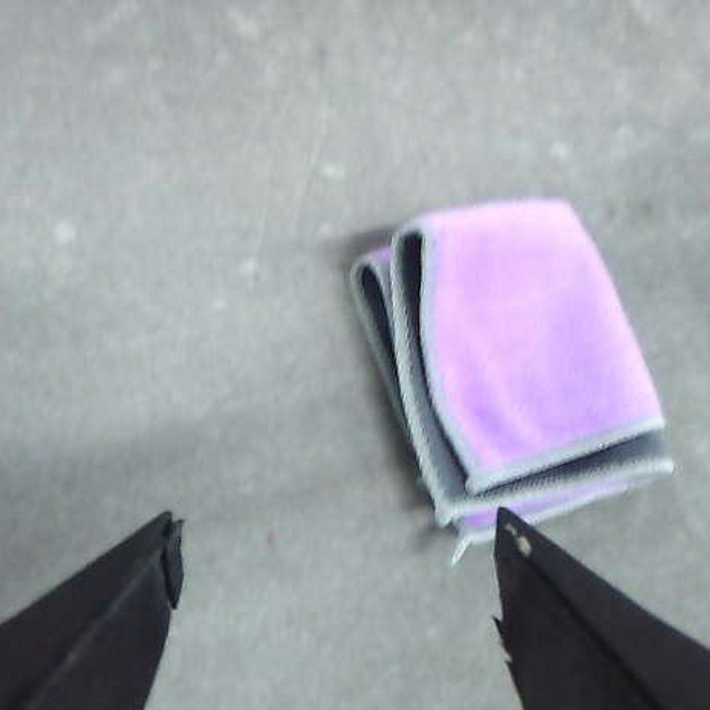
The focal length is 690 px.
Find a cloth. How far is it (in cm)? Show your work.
Position in the image: (519, 383)
Edges: (448, 210), (568, 510)
Span in the image = √((568 - 448)² + (510 - 210)²) = 323 px
Real span ≈ 14.2 cm
Depth = focal length × real span / span in the image = 690 × 14.2 / 323 = 30.3 cm
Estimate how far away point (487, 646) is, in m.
0.279
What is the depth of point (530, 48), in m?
0.399
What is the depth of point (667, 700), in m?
0.073
